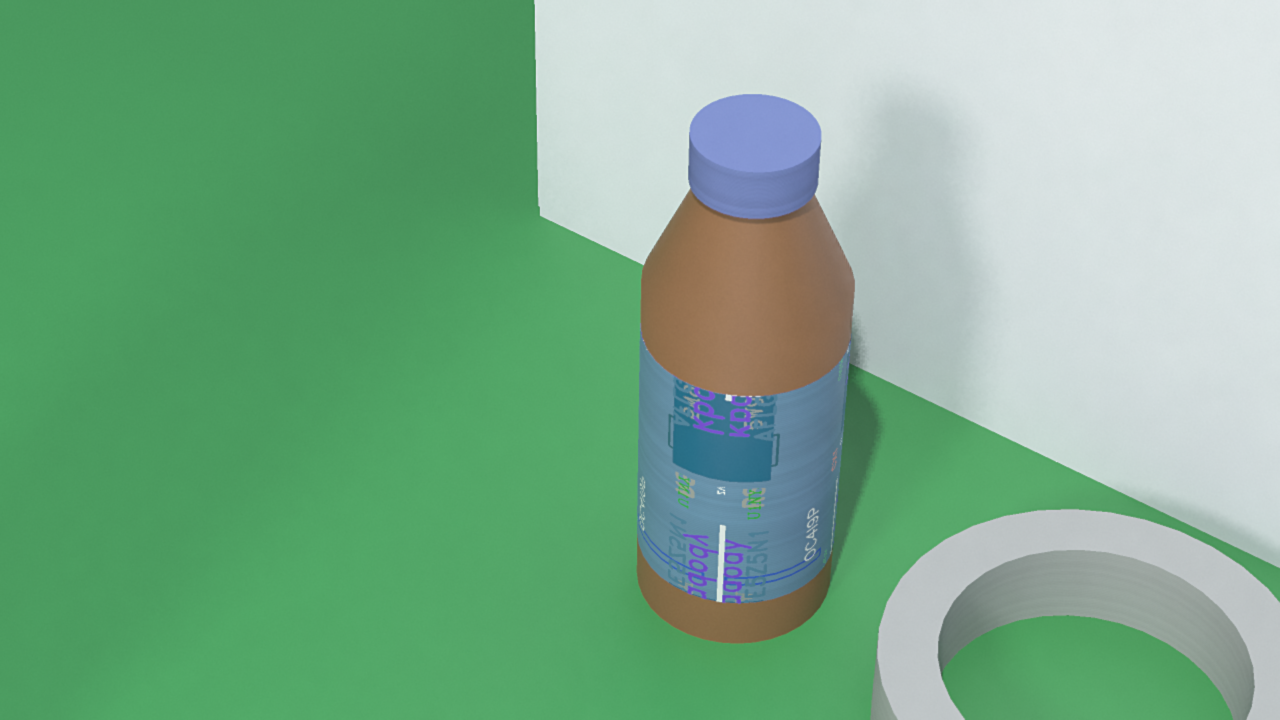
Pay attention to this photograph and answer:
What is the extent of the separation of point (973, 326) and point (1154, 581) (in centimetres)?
9.1

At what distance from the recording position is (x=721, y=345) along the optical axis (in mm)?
600

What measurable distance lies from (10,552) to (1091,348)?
0.950 feet

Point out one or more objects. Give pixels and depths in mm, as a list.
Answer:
- bottle [743, 381]: 606 mm

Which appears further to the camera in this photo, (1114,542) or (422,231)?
(422,231)

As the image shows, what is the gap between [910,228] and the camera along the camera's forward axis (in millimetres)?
703

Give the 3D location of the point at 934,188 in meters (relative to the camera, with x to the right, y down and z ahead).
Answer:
(0.078, -0.045, 0.690)

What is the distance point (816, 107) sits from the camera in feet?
2.297

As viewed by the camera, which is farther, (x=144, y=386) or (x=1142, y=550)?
(x=144, y=386)

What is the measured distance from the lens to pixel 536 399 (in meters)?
0.734

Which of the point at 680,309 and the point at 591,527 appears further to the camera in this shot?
the point at 591,527

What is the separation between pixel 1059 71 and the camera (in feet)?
2.108

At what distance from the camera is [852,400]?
2.411 feet

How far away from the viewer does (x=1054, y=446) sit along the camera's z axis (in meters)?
0.714

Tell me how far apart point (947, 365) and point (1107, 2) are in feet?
0.444

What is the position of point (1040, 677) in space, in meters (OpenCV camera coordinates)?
(0.101, 0.080, 0.657)

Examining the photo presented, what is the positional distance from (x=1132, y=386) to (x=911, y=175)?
0.264ft

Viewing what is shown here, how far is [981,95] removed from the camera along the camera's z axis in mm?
662
